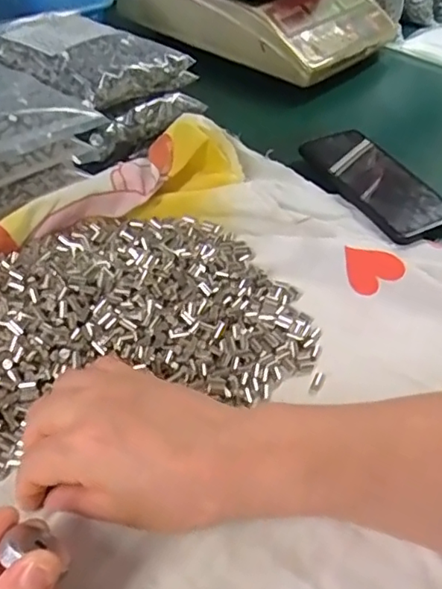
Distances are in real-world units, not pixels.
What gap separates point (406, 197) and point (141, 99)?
0.867 ft

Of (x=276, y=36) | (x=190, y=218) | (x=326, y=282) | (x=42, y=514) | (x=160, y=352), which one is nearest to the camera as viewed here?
(x=42, y=514)

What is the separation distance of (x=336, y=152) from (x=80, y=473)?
0.426 metres

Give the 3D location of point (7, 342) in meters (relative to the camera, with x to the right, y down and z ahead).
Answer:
(-0.130, 0.029, 0.356)

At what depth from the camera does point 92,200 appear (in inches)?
18.07

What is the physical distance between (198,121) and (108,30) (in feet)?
0.402

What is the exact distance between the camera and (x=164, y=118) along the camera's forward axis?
1.768 feet

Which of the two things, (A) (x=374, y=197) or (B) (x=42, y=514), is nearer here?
(B) (x=42, y=514)

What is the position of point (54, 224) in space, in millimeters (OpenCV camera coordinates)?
(-131, -55, 453)

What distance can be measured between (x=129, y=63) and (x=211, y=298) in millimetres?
235

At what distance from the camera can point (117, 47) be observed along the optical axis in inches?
20.17

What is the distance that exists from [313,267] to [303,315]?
55mm

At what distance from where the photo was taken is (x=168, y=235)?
461 millimetres

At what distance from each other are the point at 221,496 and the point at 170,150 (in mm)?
323

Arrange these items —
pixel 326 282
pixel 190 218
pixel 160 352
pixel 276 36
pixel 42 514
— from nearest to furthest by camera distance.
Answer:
1. pixel 42 514
2. pixel 160 352
3. pixel 326 282
4. pixel 190 218
5. pixel 276 36

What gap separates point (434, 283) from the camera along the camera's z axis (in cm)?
42.7

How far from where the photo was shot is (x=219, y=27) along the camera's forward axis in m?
0.700

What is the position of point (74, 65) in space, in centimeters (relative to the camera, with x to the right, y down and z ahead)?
(-12.5, -19.5, 48.0)

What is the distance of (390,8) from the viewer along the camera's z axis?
0.839m

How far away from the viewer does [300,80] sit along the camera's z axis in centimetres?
67.7

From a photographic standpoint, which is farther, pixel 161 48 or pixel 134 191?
pixel 161 48

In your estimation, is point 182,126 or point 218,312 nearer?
point 218,312

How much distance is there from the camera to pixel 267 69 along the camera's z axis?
2.278 feet
